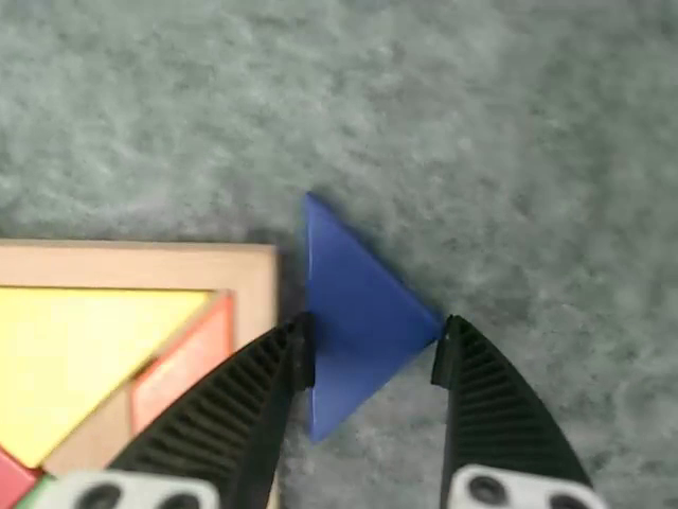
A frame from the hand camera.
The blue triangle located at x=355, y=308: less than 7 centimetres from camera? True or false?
False
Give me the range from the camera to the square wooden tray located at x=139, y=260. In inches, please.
4.5 inches
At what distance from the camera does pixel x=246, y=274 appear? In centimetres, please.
11.6 centimetres
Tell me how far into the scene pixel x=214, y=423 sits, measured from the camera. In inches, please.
3.5 inches
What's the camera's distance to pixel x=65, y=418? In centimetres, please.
12.3 centimetres
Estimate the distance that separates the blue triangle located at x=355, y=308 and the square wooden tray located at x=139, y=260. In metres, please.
0.053 metres
